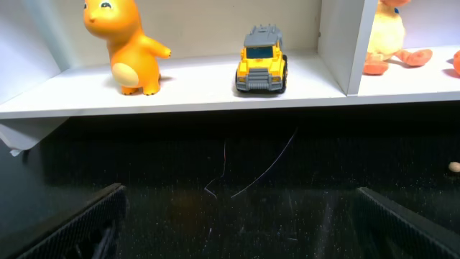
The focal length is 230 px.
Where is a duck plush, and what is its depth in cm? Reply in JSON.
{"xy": [389, 31], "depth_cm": 30.1}
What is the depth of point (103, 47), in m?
0.48
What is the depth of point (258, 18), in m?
0.42
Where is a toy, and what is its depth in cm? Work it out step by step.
Location: (261, 75)
Endpoints: (260, 91), (263, 27)
Span in the image = √((263 - 260)² + (91 - 27)²) = 64 px
True span ≈ 8.8 cm
Distance = focal length · true span / span in the image = 230 · 8.8 / 64 = 31.6 cm
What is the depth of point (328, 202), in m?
0.27
